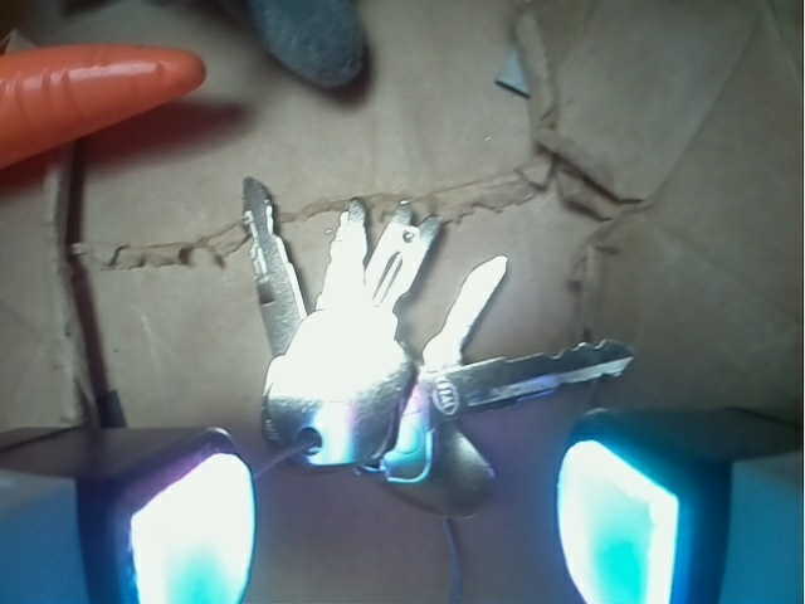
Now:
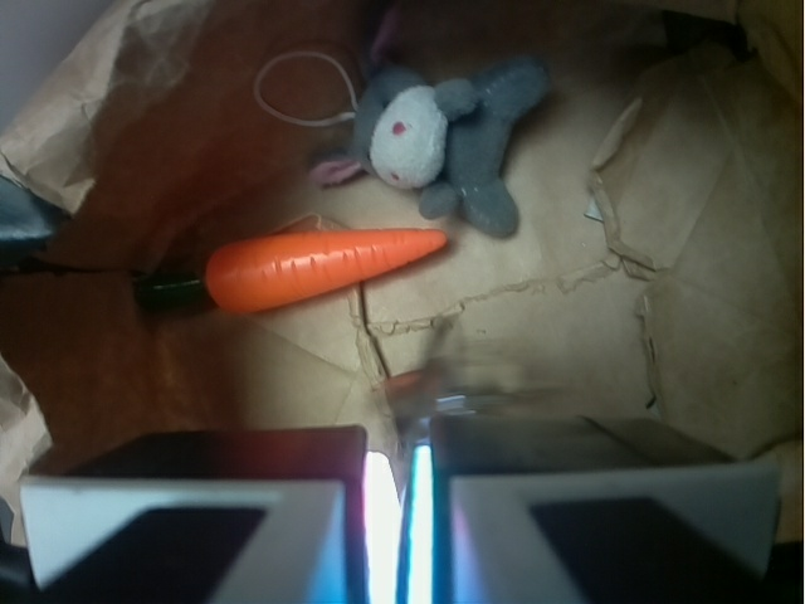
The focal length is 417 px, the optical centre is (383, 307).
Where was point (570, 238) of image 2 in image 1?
[464, 121]
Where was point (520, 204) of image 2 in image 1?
[378, 44]
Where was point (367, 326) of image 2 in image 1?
[72, 247]
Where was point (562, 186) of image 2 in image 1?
[462, 23]
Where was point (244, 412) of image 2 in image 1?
out of view
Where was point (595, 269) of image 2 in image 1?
[503, 186]
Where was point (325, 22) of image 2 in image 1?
out of view
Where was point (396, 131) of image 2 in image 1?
out of view
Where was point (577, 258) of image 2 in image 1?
[473, 161]
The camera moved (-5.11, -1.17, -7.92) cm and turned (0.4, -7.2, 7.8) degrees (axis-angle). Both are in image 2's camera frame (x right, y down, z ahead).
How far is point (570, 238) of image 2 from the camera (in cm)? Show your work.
In image 1: (464, 121)
Lens distortion: small
Corrected for the turn = (464, 121) rotated by (-0.4, 7.2, -7.8) degrees = (493, 106)
Parallax in y = 106 − 238 = -132 px
Pixels from centre = 106 − 307 = -201 px
Depth = (focal length × move down − pixels from centre × move ahead) / parallax = (417 × (-1.17) − (-201) × (-7.92)) / (-132) = (-487.89 − 1591.92) / (-132) = -2079.81 / (-132) = 15.8 cm
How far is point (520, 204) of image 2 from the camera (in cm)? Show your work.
In image 1: (378, 44)
Lens distortion: small
Corrected for the turn = (378, 44) rotated by (-0.4, 7.2, -7.8) degrees = (395, 47)
Parallax in y = 47 − 204 = -157 px
Pixels from centre = 47 − 307 = -260 px
Depth = (focal length × move down − pixels from centre × move ahead) / parallax = (417 × (-1.17) − (-260) × (-7.92)) / (-157) = (-487.89 − 2059.2) / (-157) = -2547.09 / (-157) = 16.2 cm
